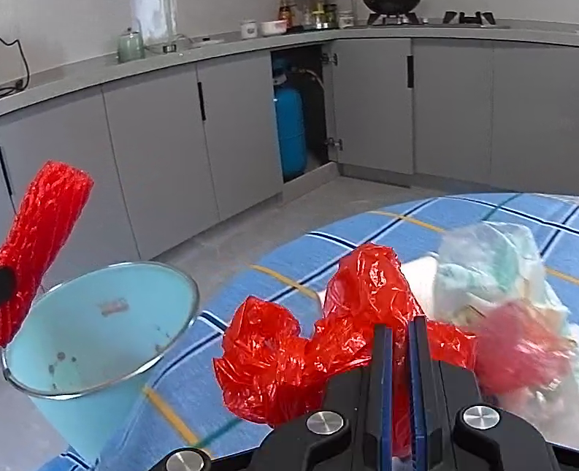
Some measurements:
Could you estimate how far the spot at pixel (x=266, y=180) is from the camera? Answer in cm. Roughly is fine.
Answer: Estimated at 202cm.
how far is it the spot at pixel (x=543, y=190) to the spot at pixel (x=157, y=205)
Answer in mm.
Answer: Around 1569mm.
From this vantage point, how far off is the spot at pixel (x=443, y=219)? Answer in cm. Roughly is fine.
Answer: Around 47cm.
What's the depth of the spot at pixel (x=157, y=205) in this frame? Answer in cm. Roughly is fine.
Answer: 162cm from the camera.
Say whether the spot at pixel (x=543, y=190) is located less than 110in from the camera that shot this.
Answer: yes
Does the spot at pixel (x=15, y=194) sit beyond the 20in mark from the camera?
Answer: yes
